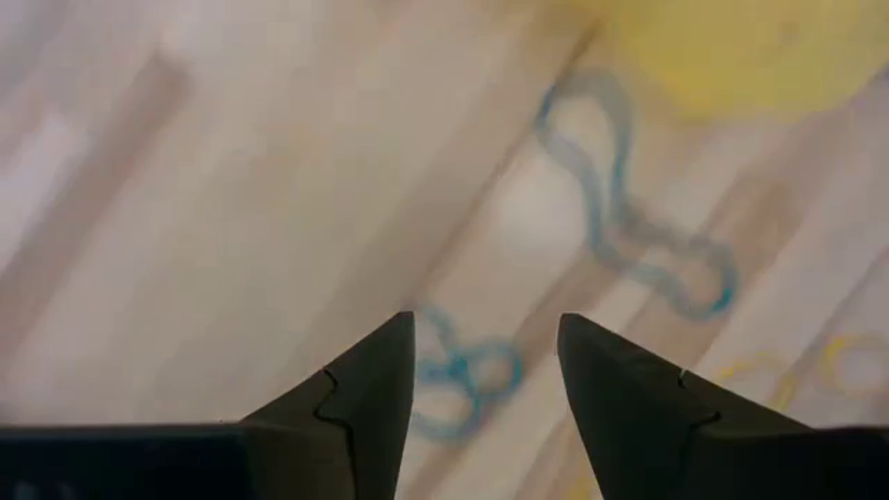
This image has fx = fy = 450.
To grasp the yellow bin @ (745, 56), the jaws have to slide right.
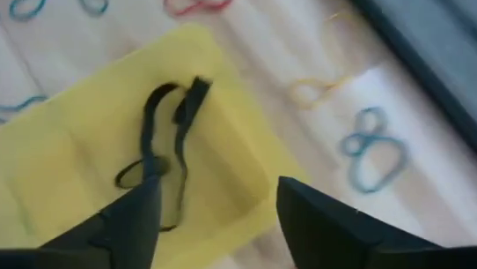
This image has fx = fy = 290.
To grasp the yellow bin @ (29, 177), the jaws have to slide left.
